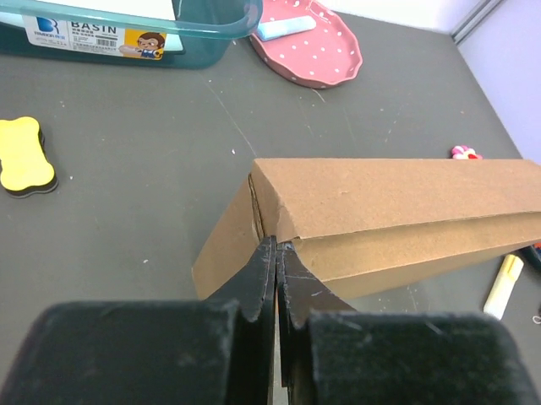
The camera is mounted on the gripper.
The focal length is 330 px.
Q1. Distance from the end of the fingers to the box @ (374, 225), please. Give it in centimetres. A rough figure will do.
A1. 5 cm

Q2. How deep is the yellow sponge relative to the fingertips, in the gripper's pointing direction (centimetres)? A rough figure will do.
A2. 11 cm

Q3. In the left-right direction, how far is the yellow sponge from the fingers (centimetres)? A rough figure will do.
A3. left by 21 cm

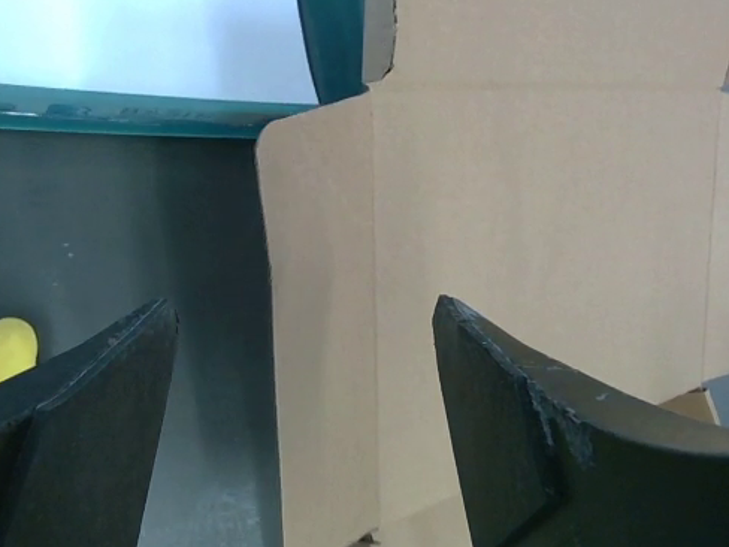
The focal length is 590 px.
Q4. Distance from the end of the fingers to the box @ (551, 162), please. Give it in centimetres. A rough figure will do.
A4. 16 cm

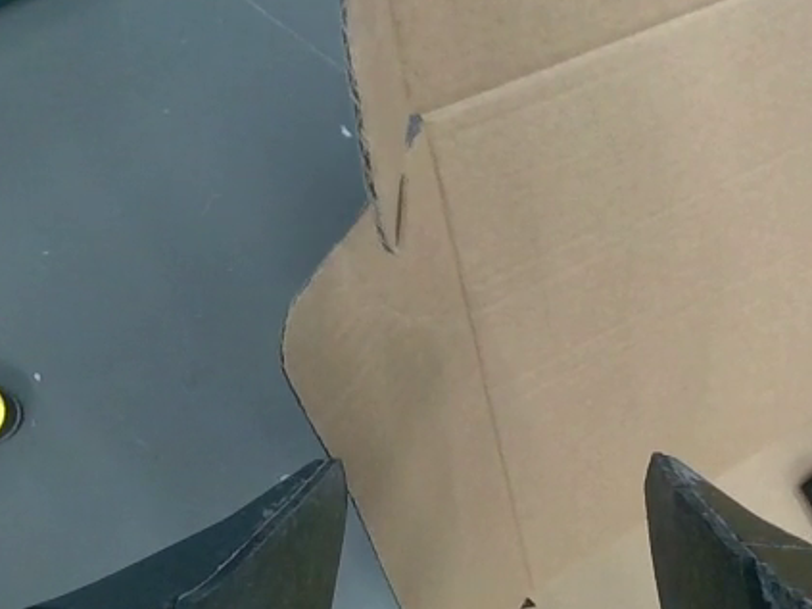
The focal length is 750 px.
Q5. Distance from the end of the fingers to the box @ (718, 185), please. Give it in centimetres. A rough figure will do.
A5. 10 cm

